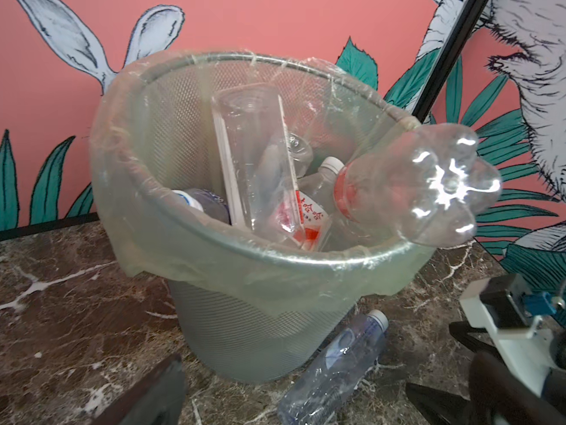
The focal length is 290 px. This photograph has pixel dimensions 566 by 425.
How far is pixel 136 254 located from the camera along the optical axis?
0.666 ft

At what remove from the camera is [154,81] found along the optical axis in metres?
0.252

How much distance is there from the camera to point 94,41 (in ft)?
1.241

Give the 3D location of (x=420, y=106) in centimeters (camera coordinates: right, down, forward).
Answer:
(36.9, -26.8, 72.3)

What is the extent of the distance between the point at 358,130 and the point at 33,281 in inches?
17.57

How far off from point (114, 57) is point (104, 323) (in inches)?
12.27

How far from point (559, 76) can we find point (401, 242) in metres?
0.581

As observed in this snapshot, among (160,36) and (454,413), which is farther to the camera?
(160,36)

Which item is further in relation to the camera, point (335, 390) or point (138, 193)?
point (335, 390)

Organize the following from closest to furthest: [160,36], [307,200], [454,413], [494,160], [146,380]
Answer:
[146,380] → [454,413] → [307,200] → [160,36] → [494,160]

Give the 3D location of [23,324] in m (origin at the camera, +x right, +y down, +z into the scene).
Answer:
(-0.294, 0.120, 0.388)

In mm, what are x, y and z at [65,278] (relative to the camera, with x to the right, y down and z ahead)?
(-278, 80, 428)

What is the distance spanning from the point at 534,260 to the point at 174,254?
29.11 inches

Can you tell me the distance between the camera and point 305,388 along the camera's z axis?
377 mm

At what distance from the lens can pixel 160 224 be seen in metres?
0.177

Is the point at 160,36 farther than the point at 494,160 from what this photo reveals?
No

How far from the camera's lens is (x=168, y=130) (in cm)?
28.9

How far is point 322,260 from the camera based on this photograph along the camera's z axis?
16.6 centimetres

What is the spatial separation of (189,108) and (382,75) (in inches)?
19.09

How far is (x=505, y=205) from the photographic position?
604 millimetres

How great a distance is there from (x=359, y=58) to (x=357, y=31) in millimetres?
52

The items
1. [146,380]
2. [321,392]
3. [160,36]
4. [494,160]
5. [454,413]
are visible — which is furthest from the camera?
[494,160]

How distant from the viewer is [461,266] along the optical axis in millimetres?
554
